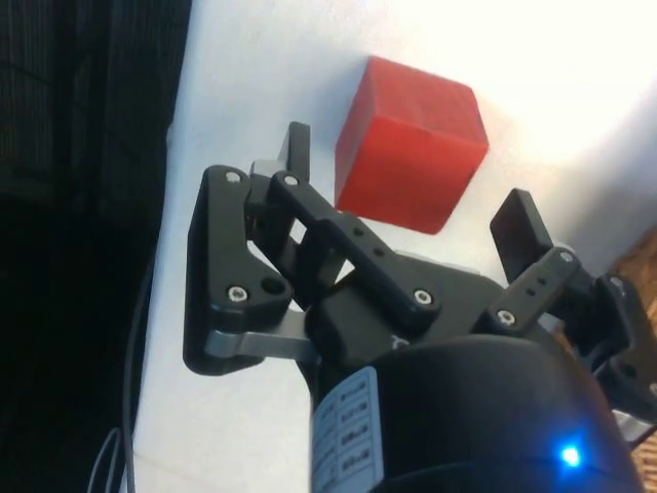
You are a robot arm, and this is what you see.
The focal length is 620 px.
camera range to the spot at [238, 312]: 13.9 cm
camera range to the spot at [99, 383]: 122.4 cm
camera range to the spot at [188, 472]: 52.5 cm
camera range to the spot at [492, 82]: 27.9 cm
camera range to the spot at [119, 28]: 102.4 cm
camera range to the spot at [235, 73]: 28.0 cm
